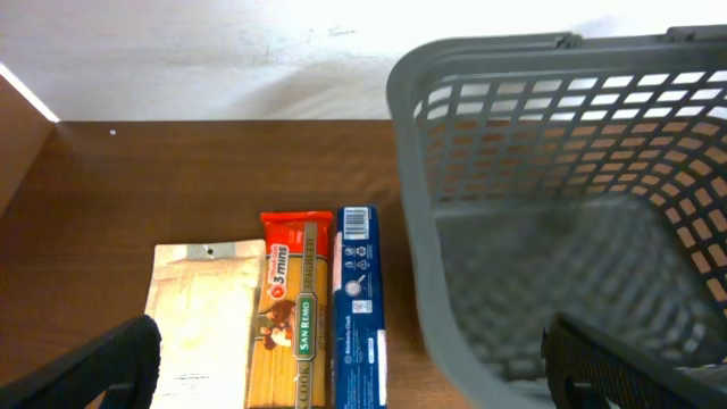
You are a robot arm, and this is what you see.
Need depth of point (140, 347) from the camera. Tell me briefly. Answer: The depth is 0.074 m.
Please tell me whether point (437, 61) or point (350, 63) is farther from the camera. Tell me briefly. Answer: Point (350, 63) lies farther out.
camera distance: point (219, 231) less than point (348, 272)? Answer: nope
Find the distance between point (94, 323) and the camera. Tell me briefly. Answer: I'd say 0.475 m.
For this image, determine the depth of point (688, 228). Tell me briefly. Answer: It's roughly 0.490 m from the lens.
